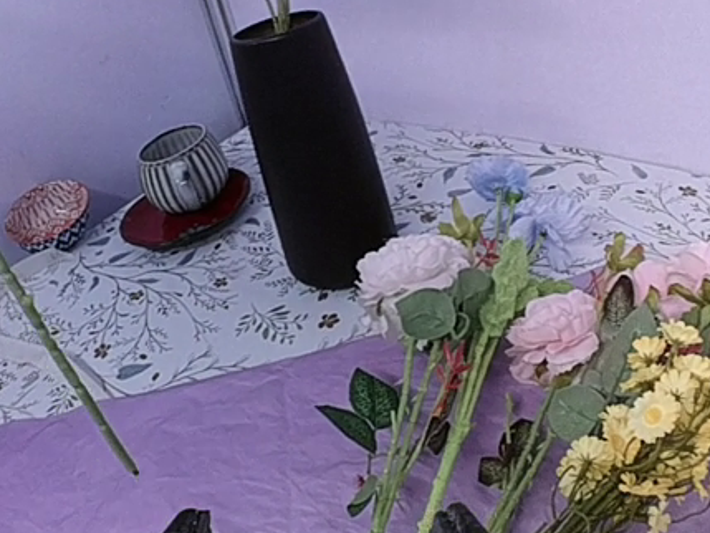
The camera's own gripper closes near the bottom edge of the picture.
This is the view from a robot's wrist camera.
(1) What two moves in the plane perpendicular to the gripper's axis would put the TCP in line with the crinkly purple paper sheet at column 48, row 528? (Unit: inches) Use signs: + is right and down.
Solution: (-7.2, 8.9)
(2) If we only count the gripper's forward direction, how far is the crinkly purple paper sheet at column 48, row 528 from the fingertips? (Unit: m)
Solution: 0.148
